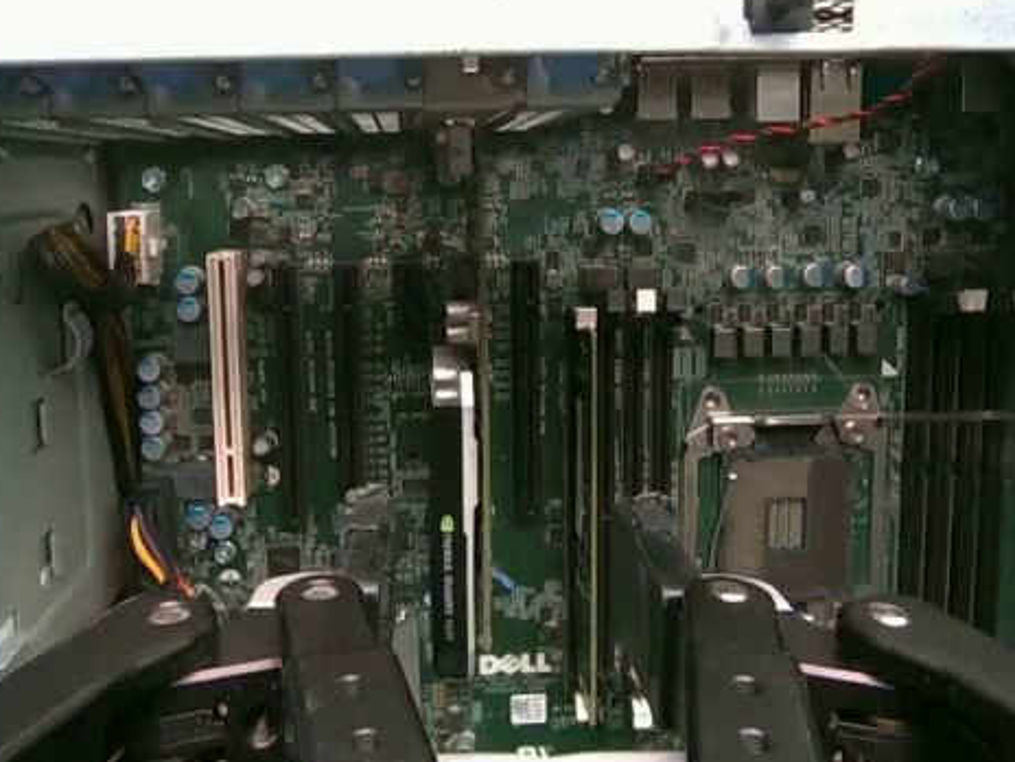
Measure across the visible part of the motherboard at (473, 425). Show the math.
Real size ≈ 27.7 cm
Opposite edges: (145, 472), (910, 364)
Size in pixels = √((910 - 145)² + (472 - 364)²) = 773 px
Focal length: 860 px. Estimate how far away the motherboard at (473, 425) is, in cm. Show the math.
Distance = focal length × real size / size in pixels = 860 × 27.7 / 773 = 30.8 cm
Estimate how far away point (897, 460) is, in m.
0.316
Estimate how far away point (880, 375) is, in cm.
31.2
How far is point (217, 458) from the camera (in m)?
0.288
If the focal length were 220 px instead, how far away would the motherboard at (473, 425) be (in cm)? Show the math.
Distance = focal length × real size / size in pixels = 220 × 27.7 / 773 = 7.9 cm
